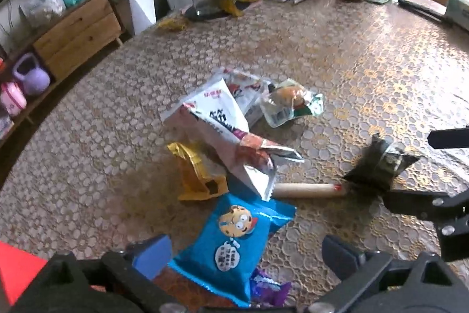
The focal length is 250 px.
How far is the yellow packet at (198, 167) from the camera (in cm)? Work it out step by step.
Physical span ≈ 5.0 cm
Edge pixels: (193, 143), (205, 200)
Span in the image = sqrt((205 - 193)^2 + (200 - 143)^2) = 58 px
Depth = focal length * physical span / span in the image = 250 * 5.0 / 58 = 21.6 cm
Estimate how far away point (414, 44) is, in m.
0.331
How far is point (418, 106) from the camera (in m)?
0.260
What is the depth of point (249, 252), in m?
0.177
